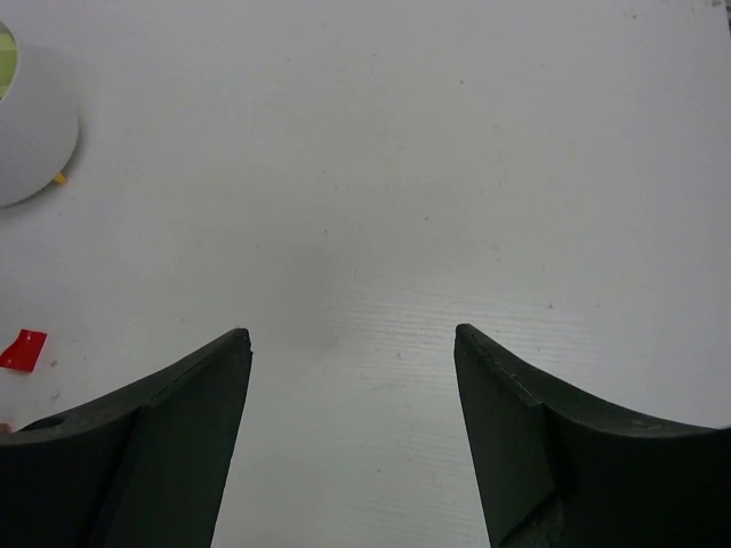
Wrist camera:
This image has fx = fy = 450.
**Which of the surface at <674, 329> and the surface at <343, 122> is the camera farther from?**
The surface at <343, 122>

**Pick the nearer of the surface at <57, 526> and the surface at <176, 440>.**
The surface at <57, 526>

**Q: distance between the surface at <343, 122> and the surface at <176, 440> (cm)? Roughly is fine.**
~38 centimeters

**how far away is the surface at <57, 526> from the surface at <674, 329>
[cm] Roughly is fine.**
~41 centimeters

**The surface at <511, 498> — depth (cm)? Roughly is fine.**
~9 centimeters

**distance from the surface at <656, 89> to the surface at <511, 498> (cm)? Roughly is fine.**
~48 centimeters

